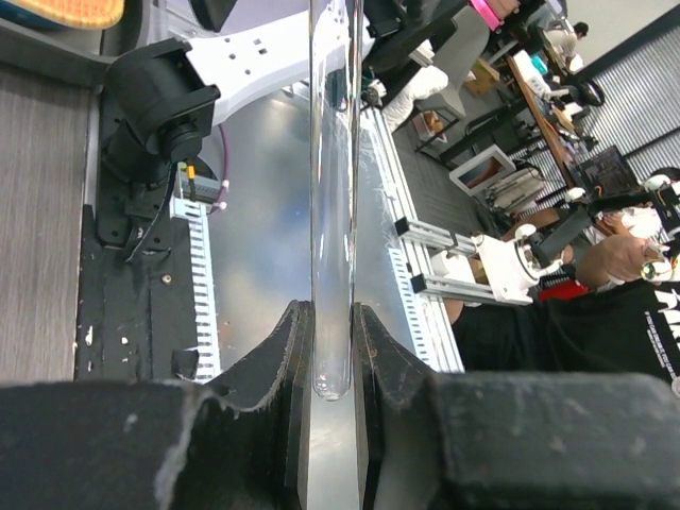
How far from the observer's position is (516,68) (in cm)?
279.7

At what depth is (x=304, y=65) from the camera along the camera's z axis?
0.405 m

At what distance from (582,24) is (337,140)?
4.734 metres

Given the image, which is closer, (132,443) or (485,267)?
(132,443)

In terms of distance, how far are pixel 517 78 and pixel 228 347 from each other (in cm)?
295.6

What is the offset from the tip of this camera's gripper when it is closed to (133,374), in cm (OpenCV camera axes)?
(-17.9, 8.5, 21.4)

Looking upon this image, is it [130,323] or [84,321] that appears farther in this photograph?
[130,323]

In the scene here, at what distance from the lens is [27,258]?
13.58 inches

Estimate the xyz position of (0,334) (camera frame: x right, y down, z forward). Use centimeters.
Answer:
(-25.8, 5.8, 31.2)

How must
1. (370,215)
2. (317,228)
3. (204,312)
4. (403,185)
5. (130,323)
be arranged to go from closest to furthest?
(317,228) → (130,323) → (204,312) → (370,215) → (403,185)

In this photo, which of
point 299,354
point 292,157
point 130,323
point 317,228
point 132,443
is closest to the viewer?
point 132,443

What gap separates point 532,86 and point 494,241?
7.889ft

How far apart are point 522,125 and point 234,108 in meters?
3.923

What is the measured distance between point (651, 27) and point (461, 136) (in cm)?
173.9

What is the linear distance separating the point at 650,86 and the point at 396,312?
398.9 cm

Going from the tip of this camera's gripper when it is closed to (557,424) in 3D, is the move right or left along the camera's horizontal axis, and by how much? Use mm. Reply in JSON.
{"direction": "right", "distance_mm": 20}

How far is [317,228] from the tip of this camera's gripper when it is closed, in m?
0.029

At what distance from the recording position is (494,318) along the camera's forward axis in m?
1.038

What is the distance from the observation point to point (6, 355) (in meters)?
0.310

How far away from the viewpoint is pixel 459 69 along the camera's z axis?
260.2 centimetres

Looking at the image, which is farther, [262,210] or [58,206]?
[262,210]

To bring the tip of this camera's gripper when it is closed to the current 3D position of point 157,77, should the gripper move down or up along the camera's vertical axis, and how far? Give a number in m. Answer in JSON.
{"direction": "up", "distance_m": 0.166}

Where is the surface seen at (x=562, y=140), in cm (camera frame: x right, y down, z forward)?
(151.1, -79.5, 282.3)

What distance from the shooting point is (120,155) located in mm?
400

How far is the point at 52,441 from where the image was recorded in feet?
0.101

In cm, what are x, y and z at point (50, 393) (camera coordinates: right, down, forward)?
(-2.3, 1.1, 3.3)

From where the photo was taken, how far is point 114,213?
40.5 cm
